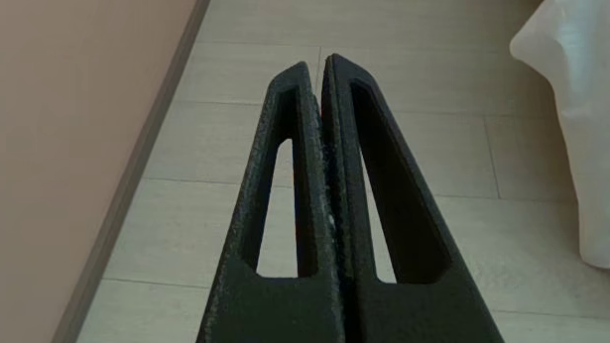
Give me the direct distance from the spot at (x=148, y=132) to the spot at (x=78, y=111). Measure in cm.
Looks like 26.5 cm.
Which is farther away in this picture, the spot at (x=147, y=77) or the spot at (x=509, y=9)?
The spot at (x=509, y=9) is the farther one.
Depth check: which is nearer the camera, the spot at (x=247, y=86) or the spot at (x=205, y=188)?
I'd say the spot at (x=205, y=188).
